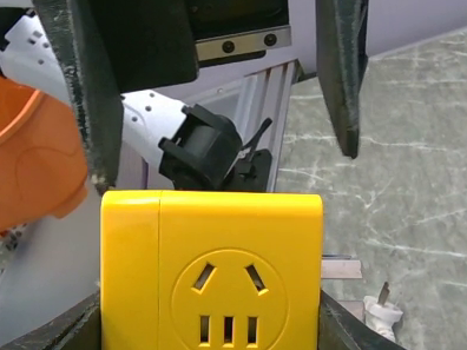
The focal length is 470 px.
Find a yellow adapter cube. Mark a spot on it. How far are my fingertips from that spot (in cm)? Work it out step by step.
Where the fingertips would meet: at (211, 296), depth ~ 14.9 cm
Yellow adapter cube: at (210, 273), depth ~ 12.1 cm
Ahead = object depth - fingertip depth = 12.1 - 14.9 = -2.8 cm
Right of the fingertips ~ 0.1 cm
Down from the fingertips ~ -0.9 cm
Distance = sqrt(ahead**2 + right**2 + down**2) = sqrt((-2.8)**2 + 0.1**2 + (-0.9)**2) = 2.9 cm
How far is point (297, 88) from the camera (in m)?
0.691
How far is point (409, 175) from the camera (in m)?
0.500
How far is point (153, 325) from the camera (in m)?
0.121
